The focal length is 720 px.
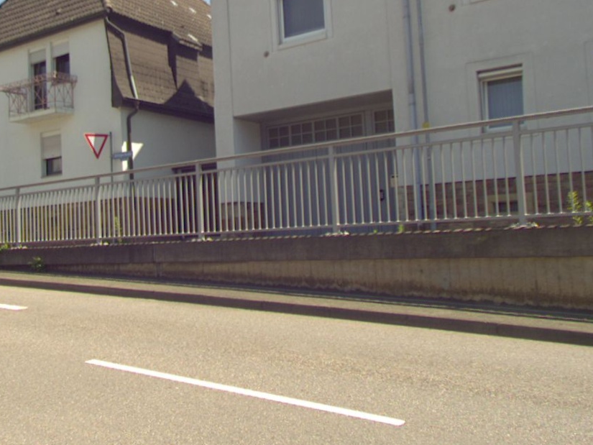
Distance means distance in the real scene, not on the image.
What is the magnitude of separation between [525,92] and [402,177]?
9.58 feet

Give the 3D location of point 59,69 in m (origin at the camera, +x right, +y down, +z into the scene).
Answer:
(-8.21, -5.17, 23.80)

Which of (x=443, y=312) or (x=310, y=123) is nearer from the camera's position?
(x=443, y=312)

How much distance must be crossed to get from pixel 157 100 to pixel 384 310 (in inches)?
572

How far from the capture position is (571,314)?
8688 mm

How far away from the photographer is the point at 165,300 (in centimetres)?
1054

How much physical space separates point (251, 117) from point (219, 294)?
9.11 meters

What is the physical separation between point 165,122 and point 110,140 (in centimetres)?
197

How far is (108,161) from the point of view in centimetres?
2055

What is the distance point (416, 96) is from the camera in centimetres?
1616

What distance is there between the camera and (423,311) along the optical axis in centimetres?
881

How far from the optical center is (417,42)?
53.0ft

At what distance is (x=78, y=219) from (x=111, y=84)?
4.14 m

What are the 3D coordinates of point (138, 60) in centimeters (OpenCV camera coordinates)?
(-483, -483, 2139)

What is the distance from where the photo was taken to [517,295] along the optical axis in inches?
360

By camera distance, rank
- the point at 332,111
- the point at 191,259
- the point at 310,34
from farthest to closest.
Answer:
the point at 332,111, the point at 310,34, the point at 191,259

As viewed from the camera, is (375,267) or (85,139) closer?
(375,267)

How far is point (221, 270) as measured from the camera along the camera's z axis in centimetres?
1140

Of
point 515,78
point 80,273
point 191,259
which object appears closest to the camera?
point 191,259

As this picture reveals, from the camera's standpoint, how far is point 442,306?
919cm

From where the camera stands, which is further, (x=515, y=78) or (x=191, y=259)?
(x=515, y=78)

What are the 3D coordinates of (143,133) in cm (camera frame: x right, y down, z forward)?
(-462, -263, 2120)

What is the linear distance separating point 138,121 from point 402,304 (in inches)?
542
